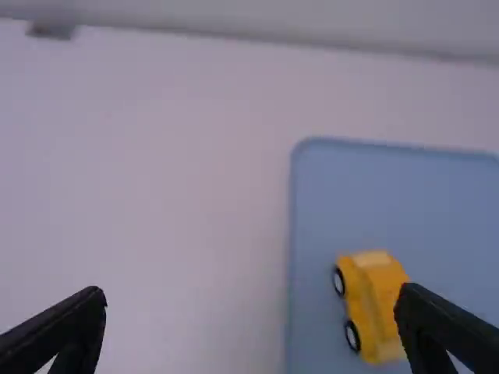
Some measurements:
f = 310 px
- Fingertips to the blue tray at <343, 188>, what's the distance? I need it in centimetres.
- 27.8 centimeters
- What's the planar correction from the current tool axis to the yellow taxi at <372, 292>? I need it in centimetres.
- right 9.9 centimeters, then down 11.3 centimeters
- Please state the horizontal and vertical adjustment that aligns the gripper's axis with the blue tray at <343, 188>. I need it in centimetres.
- right 10.4 centimeters, then down 7.7 centimeters
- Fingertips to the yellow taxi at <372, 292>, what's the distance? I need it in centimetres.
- 19.2 centimeters
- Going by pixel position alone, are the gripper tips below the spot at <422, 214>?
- yes
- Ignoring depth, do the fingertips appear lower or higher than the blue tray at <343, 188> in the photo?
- lower
